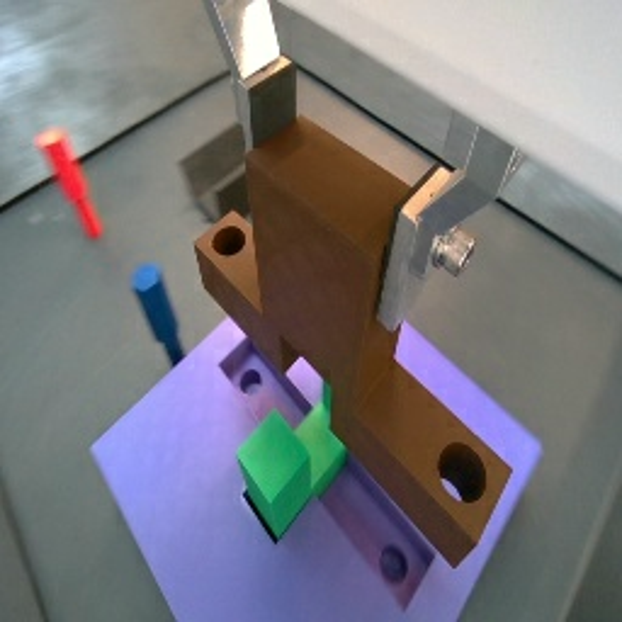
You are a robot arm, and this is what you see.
The image puts the spot at pixel (154, 166) at a depth of 0.521 m.
Measured in 3D, the distance from the spot at pixel (579, 552) to the spot at pixel (504, 419) is 0.097 m.
Between the spot at pixel (280, 178) and the spot at pixel (479, 397), the lens is nearest to the spot at pixel (280, 178).
The distance from the spot at pixel (154, 166) to the spot at pixel (137, 431) is 0.335 m.
Looking at the spot at pixel (579, 552) and the spot at pixel (416, 457), what sits nearer the lens is the spot at pixel (416, 457).
